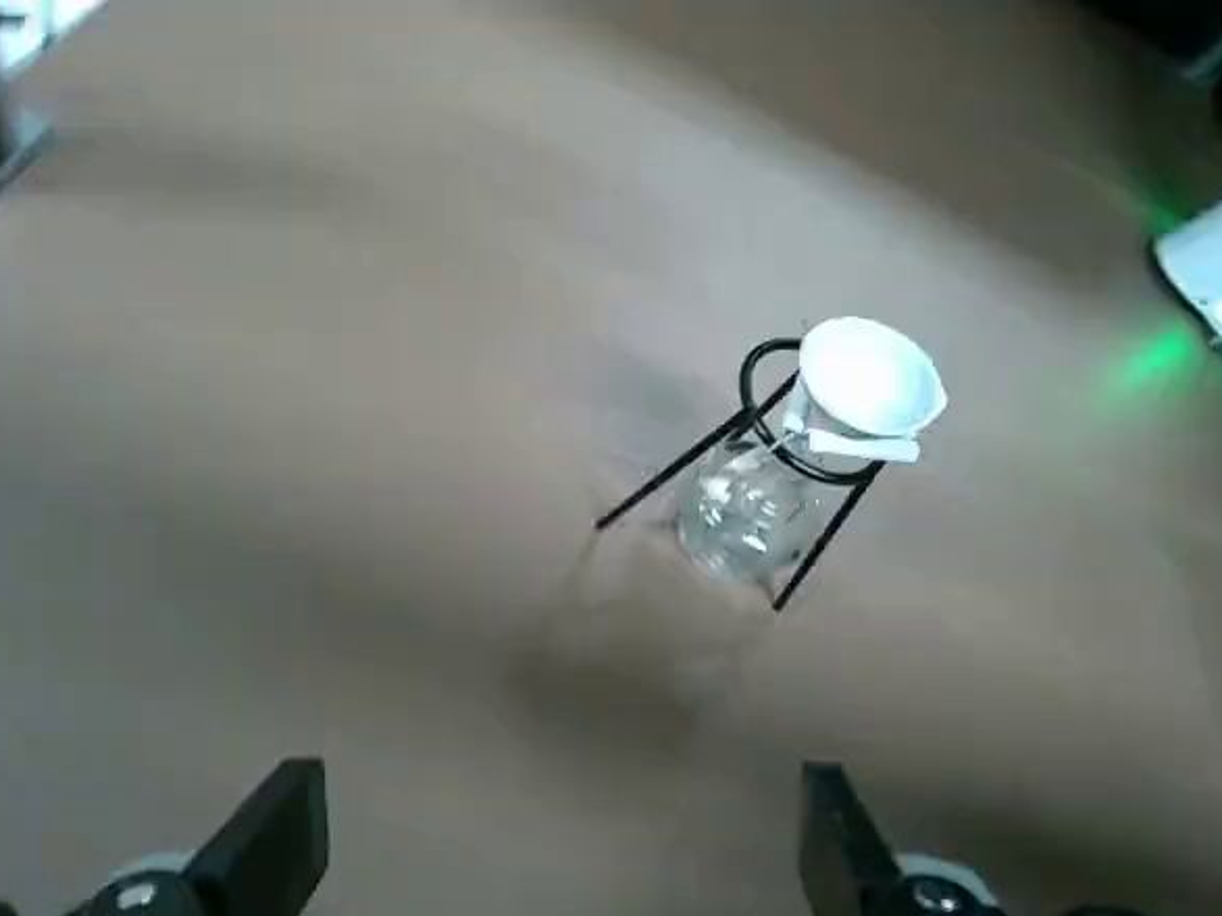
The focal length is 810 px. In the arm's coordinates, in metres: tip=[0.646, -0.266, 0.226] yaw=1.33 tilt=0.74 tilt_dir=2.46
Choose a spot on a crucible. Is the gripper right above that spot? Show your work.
Crucible: at (873, 375)
Where the gripper would land: (406, 881)
Gap right in the image: about 0.157 m
Gap up in the image: about 0.198 m
Image right, in the arm's axes = (cos(yaw), sin(yaw)) = (cos(1.33), sin(1.33)) = (0.238, 0.971)
Image up, in the arm's axes = (-sin(yaw), cos(yaw)) = (-0.971, 0.238)
Move = gap right * image right + gap up * image up = 0.157 * (0.238, 0.971) + 0.198 * (-0.971, 0.238) = (-0.155, 0.200) m
Goal = tip + move = (0.646, -0.266) + (-0.155, 0.200) = (0.491, -0.066) m
Distance to move = sqrt((-0.155)^2 + 0.200^2) = 0.253 m
Lined up (within 0.02 m)? 0.253 >= 0.02, so no
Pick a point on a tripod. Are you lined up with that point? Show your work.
Tripod: at (827, 536)
Where the gripper would land: (406, 881)
Gap right in the image: about 0.185 m
Gap up in the image: about 0.166 m
Image right, in the arm's axes = (cos(yaw), sin(yaw)) = (cos(1.33), sin(1.33)) = (0.238, 0.971)
Image up, in the arm's axes = (-sin(yaw), cos(yaw)) = (-0.971, 0.238)
Move = gap right * image right + gap up * image up = 0.185 * (0.238, 0.971) + 0.166 * (-0.971, 0.238) = (-0.117, 0.219) m
Goal = tip + move = (0.646, -0.266) + (-0.117, 0.219) = (0.529, -0.047) m
Distance to move = sqrt((-0.117)^2 + 0.219^2) = 0.248 m
Lined up (within 0.02 m)? 0.248 >= 0.02, so no
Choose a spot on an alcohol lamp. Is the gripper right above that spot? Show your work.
Alcohol lamp: at (746, 515)
Where the gripper would land: (406, 881)
Gap right in the image: about 0.161 m
Gap up in the image: about 0.193 m
Image right, in the arm's axes = (cos(yaw), sin(yaw)) = (cos(1.33), sin(1.33)) = (0.238, 0.971)
Image up, in the arm's axes = (-sin(yaw), cos(yaw)) = (-0.971, 0.238)
Move = gap right * image right + gap up * image up = 0.161 * (0.238, 0.971) + 0.193 * (-0.971, 0.238) = (-0.149, 0.202) m
Goal = tip + move = (0.646, -0.266) + (-0.149, 0.202) = (0.497, -0.064) m
Distance to move = sqrt((-0.149)^2 + 0.202^2) = 0.251 m
Lined up (within 0.02 m)? 0.251 >= 0.02, so no
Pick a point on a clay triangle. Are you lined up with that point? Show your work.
Clay triangle: at (860, 446)
Where the gripper would land: (406, 881)
Gap right in the image: about 0.160 m
Gap up in the image: about 0.172 m
Image right, in the arm's axes = (cos(yaw), sin(yaw)) = (cos(1.33), sin(1.33)) = (0.238, 0.971)
Image up, in the arm's axes = (-sin(yaw), cos(yaw)) = (-0.971, 0.238)
Move = gap right * image right + gap up * image up = 0.160 * (0.238, 0.971) + 0.172 * (-0.971, 0.238) = (-0.129, 0.196) m
Goal = tip + move = (0.646, -0.266) + (-0.129, 0.196) = (0.517, -0.070) m
Distance to move = sqrt((-0.129)^2 + 0.196^2) = 0.235 m
Lined up (within 0.02 m)? 0.235 >= 0.02, so no
